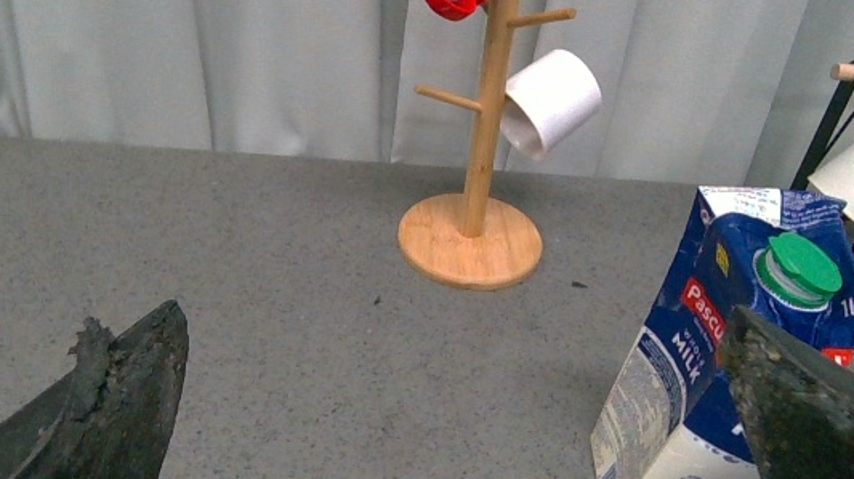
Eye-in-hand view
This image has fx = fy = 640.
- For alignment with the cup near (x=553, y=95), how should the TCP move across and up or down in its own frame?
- Right 4.7 inches / down 4.1 inches
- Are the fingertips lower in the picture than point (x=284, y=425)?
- No
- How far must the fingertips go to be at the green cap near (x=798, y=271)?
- 8.6 inches
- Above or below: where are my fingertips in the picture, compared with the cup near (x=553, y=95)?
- Below
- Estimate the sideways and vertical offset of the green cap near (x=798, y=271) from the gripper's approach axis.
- Right 6.1 inches / down 3.2 inches
